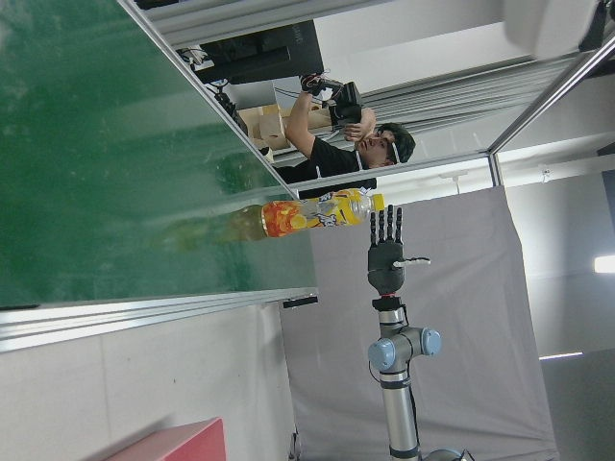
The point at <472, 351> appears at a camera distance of 161.1 cm.
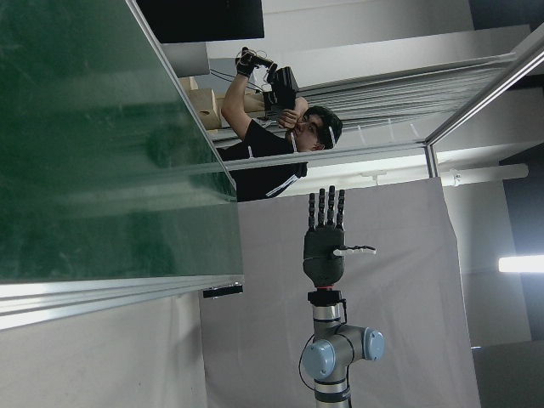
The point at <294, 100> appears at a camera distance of 184.2 cm.
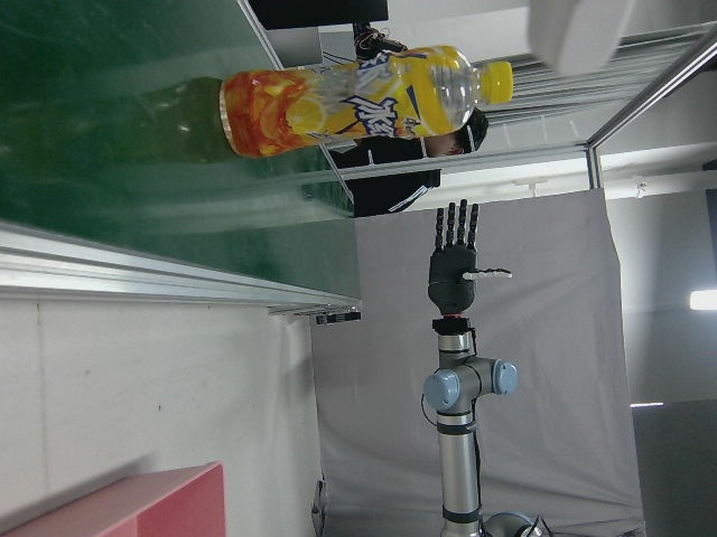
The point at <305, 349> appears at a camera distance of 150.1 cm.
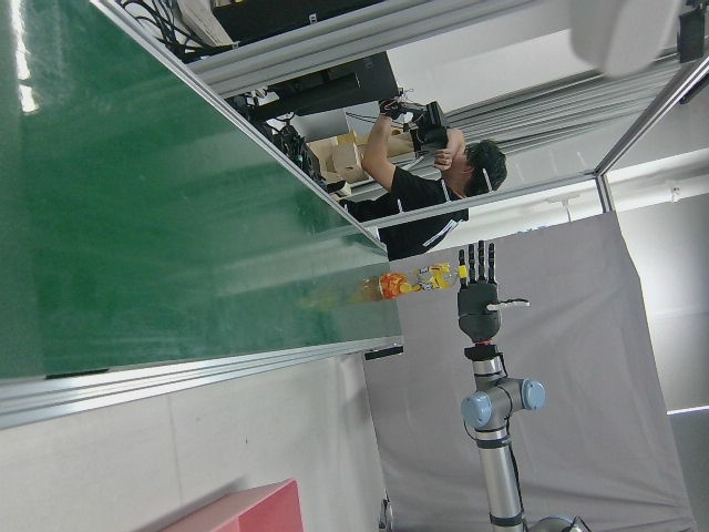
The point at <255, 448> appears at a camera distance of 89.0 cm.
